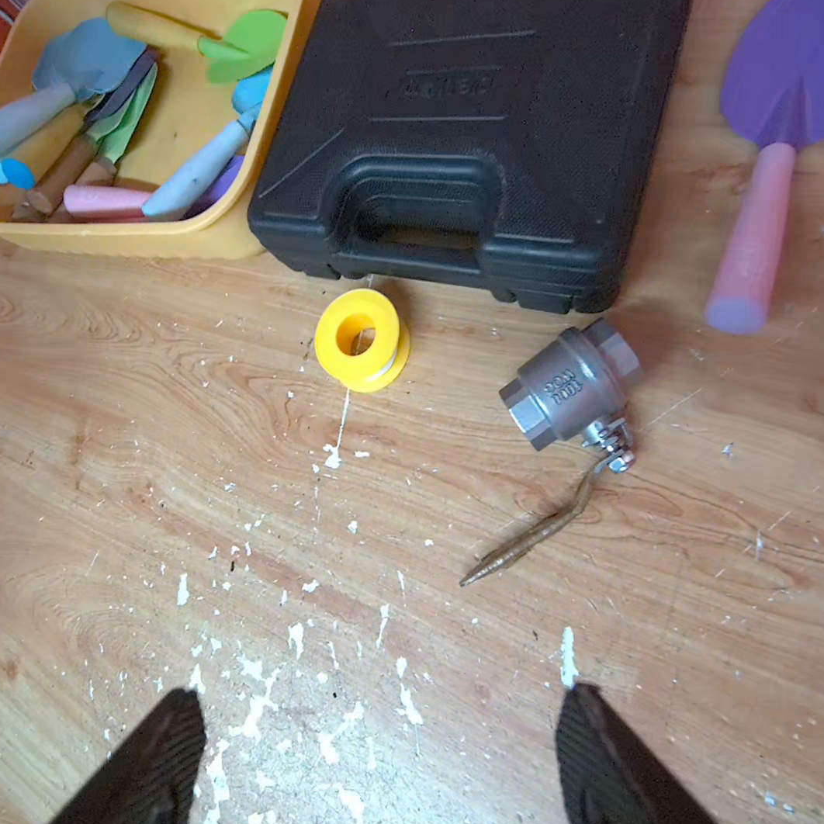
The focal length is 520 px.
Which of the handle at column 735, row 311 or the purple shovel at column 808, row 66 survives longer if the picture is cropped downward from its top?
The handle
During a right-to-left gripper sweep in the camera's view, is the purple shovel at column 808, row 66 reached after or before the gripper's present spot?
Before
